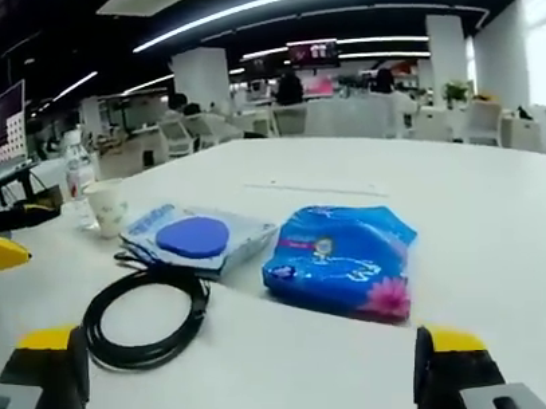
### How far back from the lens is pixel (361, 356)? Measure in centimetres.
17.9 cm

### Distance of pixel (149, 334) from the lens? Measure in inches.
8.3 in

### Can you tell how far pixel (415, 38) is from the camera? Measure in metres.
4.648 m

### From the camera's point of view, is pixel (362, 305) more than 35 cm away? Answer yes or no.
No

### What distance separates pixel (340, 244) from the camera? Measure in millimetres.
242 mm

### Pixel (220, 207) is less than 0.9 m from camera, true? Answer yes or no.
Yes

